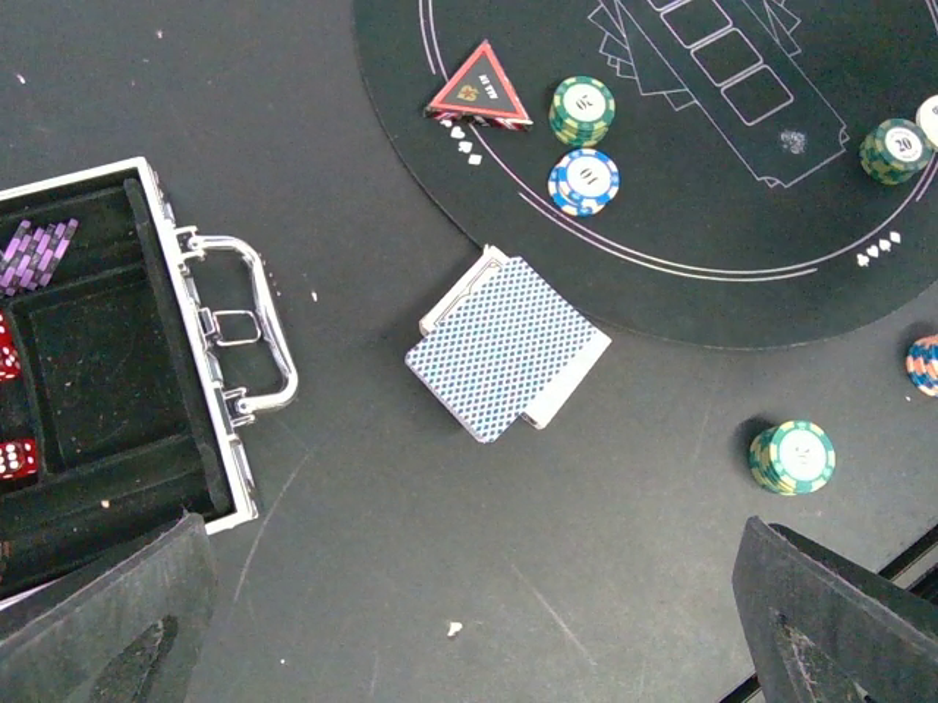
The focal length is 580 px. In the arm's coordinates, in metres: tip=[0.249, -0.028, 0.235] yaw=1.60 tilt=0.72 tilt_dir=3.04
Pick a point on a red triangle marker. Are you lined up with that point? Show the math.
Red triangle marker: pixel (479, 94)
Going straight down, the gripper lands at: (430, 525)
Gap right in the image ≈ 0.026 m
Gap up in the image ≈ 0.265 m
Image right, in the arm's axes = (cos(yaw), sin(yaw)) = (cos(1.60), sin(1.60)) = (-0.029, 1.000)
Image up, in the arm's axes = (-sin(yaw), cos(yaw)) = (-1.000, -0.029)
Move = gap right × image right + gap up × image up = 0.026 × (-0.029, 1.000) + 0.265 × (-1.000, -0.029) = (-0.266, 0.018) m
New position = tip + move = (0.249, -0.028) + (-0.266, 0.018) = (-0.017, -0.010) m
Length of the move = √((-0.266)² + 0.018²) = 0.267 m
Lined up (within 0.02 m)? 0.267 ≥ 0.02, so no
